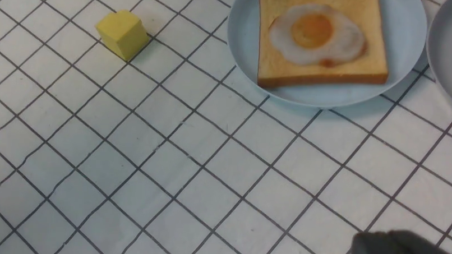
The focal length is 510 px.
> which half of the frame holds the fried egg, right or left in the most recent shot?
right
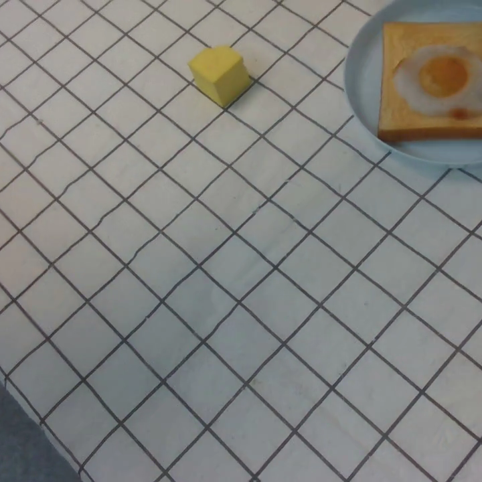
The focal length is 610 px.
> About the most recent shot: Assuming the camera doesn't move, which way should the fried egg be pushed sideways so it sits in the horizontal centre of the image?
left
